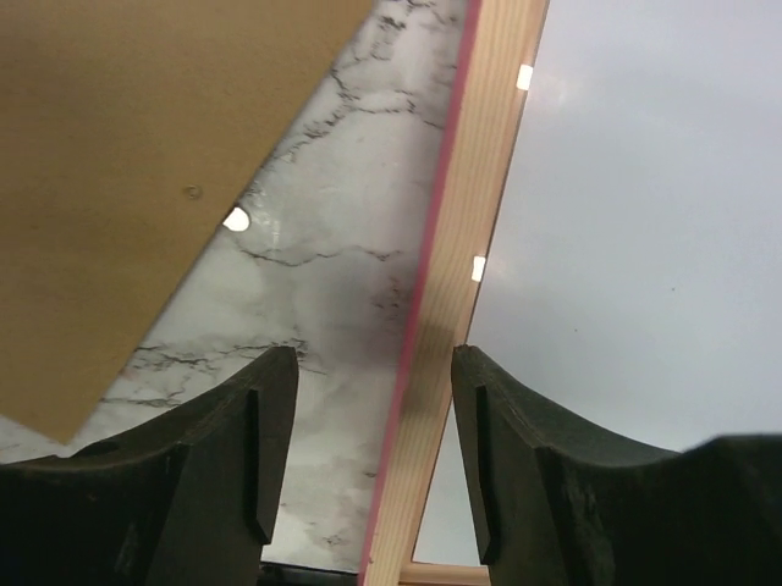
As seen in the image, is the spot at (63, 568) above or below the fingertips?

below

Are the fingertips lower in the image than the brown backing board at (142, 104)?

yes

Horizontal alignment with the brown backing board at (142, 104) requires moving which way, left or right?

left

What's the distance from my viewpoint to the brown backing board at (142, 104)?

14.5 cm

